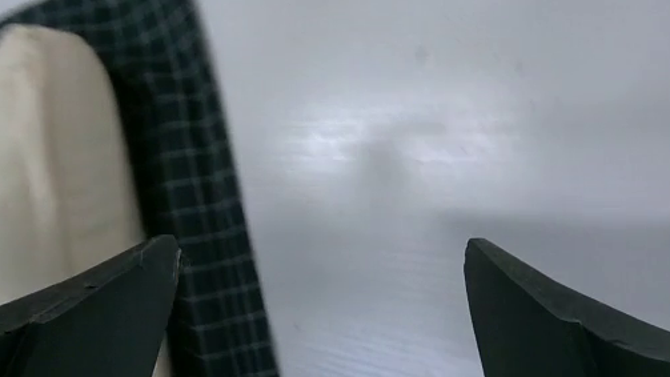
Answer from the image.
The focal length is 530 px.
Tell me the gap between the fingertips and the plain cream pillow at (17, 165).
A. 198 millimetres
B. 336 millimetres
A. 198 millimetres
